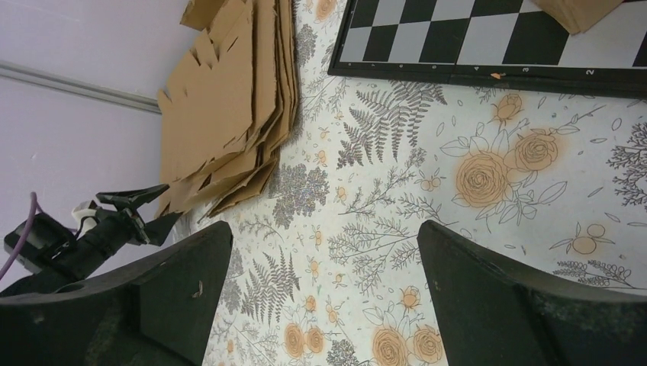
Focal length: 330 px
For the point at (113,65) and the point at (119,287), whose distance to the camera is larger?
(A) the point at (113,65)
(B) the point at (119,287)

(A) the point at (113,65)

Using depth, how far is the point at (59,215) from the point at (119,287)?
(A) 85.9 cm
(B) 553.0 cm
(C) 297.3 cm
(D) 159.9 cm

(A) 85.9 cm

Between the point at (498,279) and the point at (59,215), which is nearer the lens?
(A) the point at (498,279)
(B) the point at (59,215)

(A) the point at (498,279)

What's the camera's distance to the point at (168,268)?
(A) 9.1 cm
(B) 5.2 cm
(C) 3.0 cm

(A) 9.1 cm

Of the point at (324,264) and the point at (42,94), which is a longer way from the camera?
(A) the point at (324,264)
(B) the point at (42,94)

(B) the point at (42,94)

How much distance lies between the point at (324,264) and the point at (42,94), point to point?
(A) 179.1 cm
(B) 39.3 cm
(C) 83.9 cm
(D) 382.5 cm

(C) 83.9 cm

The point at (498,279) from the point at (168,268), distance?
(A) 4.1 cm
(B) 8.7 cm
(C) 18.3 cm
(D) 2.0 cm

(B) 8.7 cm

